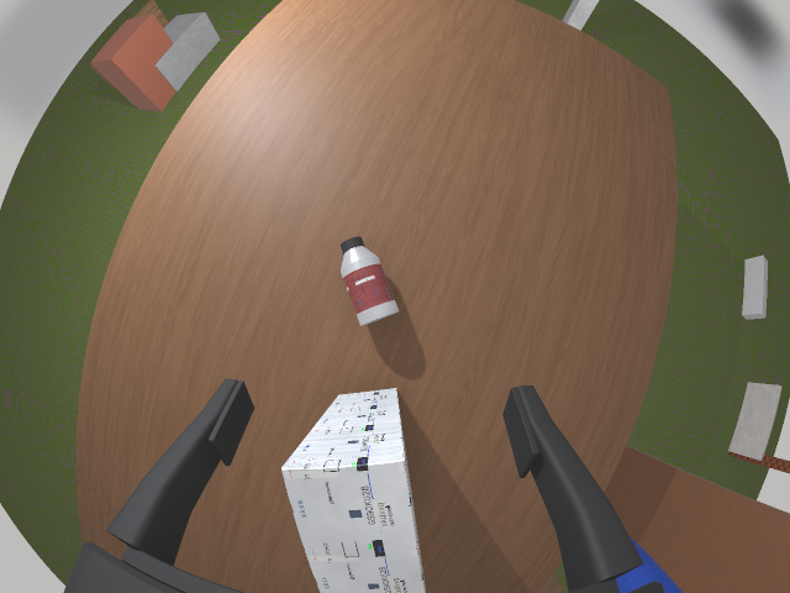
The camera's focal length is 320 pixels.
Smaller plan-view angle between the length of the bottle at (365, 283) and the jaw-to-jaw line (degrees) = 68
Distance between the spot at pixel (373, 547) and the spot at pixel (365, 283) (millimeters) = 284
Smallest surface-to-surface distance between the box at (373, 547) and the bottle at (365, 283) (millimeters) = 90
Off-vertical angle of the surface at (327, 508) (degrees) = 90
